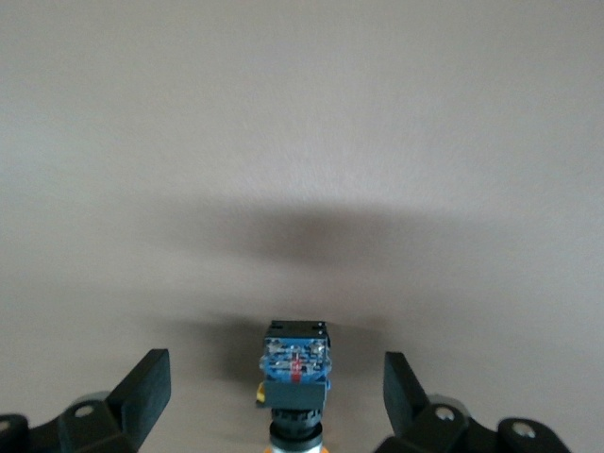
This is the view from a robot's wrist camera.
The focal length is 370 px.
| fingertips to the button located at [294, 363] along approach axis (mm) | 13 |
